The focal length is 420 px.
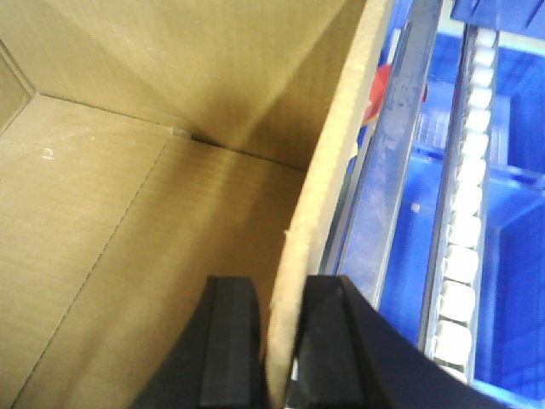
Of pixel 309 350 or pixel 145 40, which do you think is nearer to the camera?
pixel 309 350

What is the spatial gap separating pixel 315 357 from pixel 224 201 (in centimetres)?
24.7

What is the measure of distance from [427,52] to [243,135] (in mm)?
290

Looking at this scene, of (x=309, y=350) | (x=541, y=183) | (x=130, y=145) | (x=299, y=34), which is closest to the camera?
(x=309, y=350)

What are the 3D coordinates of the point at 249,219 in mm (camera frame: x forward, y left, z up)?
(319, 17, -22)

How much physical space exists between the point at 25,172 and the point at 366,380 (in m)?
0.34

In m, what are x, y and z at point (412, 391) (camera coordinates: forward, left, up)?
(0.065, -0.022, -0.031)

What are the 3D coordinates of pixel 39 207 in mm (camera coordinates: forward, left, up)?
(320, 175, -13)

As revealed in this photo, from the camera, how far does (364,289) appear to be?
326mm

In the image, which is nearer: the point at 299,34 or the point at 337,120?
the point at 337,120

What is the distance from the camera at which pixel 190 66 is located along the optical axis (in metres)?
0.28

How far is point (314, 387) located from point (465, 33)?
625 millimetres

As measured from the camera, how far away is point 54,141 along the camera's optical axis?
35.2 centimetres

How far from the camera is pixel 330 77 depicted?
242 mm

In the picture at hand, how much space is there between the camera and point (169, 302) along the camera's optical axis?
0.29 meters

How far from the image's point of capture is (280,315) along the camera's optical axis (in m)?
0.10

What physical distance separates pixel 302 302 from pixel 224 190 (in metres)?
0.24

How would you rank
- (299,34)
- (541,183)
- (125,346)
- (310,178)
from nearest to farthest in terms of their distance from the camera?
(310,178) → (299,34) → (125,346) → (541,183)

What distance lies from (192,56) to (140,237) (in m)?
0.14

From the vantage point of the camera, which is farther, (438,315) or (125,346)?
(438,315)

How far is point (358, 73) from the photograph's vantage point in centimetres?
12.3

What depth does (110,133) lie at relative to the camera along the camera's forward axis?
35.7 cm

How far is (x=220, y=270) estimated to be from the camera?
0.972 ft
